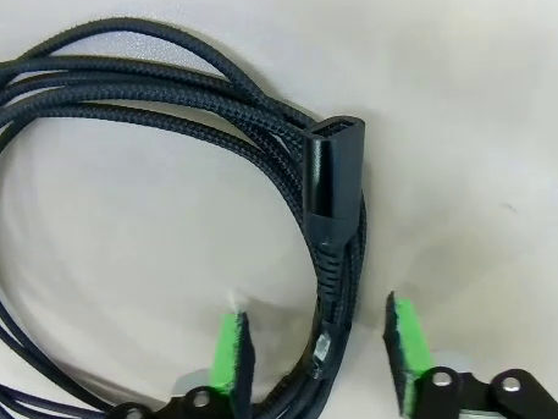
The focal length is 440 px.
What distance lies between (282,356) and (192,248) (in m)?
0.06

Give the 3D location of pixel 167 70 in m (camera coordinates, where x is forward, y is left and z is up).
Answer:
(0.121, 0.031, 0.040)

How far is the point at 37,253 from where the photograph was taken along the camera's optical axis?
0.496ft

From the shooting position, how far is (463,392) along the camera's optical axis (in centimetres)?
10.1

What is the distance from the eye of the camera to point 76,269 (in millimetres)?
153

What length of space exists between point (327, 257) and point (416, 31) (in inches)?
2.84

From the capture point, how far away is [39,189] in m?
0.14

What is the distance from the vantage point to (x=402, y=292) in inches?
6.09

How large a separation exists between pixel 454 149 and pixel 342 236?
5.1 cm

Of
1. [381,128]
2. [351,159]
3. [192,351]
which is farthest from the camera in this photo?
[192,351]

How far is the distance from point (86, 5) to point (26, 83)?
32mm

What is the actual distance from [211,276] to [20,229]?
0.249 ft

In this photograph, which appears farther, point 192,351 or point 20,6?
point 192,351

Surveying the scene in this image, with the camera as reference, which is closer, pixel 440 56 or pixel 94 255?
pixel 440 56

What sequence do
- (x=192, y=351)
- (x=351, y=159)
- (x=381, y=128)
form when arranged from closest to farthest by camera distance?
1. (x=351, y=159)
2. (x=381, y=128)
3. (x=192, y=351)

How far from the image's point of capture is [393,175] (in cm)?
13.8

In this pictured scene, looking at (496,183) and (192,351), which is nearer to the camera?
(496,183)

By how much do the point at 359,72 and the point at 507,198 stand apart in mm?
67

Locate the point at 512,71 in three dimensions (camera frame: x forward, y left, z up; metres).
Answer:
(0.124, -0.075, 0.045)

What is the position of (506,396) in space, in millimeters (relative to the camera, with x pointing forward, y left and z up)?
(93, -57, -45)

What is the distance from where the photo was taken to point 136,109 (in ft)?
0.41

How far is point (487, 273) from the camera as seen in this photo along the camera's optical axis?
0.15 metres

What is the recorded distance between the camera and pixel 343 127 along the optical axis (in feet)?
0.35
